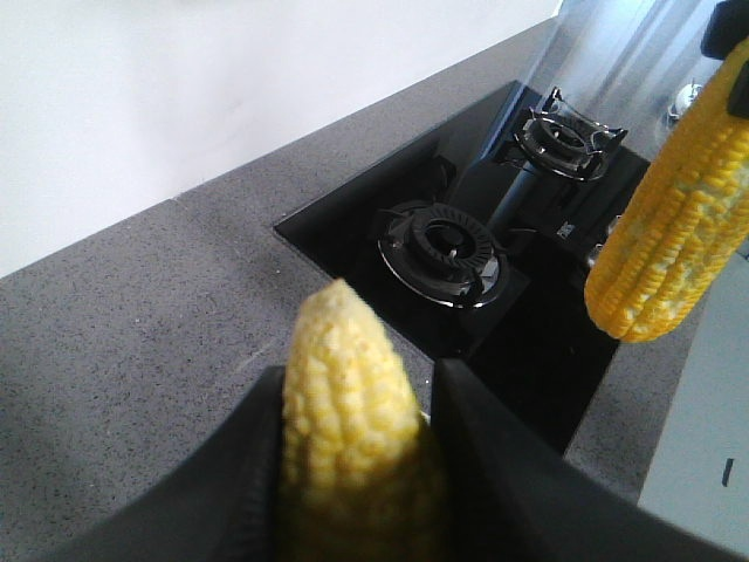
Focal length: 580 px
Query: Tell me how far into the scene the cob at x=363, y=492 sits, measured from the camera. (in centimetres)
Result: about 9.0 centimetres
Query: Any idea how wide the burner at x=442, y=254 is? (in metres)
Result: about 0.164 metres
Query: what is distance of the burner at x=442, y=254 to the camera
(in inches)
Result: about 27.6 inches
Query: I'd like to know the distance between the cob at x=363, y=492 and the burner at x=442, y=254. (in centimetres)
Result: about 62.0 centimetres
